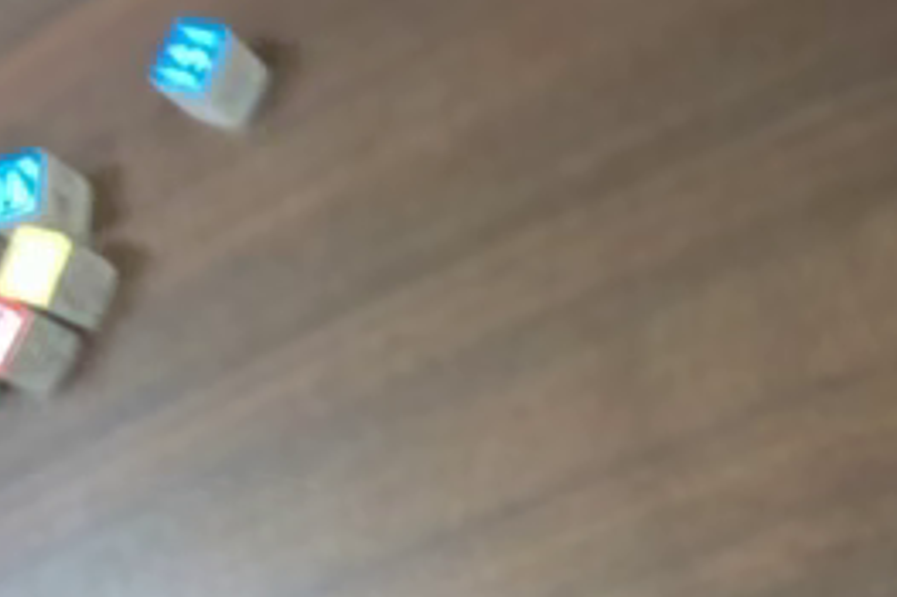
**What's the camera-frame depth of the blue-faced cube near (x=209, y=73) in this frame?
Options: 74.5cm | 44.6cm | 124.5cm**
44.6cm

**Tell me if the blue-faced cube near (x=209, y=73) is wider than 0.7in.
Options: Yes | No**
Yes

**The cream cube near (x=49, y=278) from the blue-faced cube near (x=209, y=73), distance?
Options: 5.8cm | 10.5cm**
10.5cm

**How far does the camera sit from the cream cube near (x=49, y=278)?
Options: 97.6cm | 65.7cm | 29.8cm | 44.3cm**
44.3cm

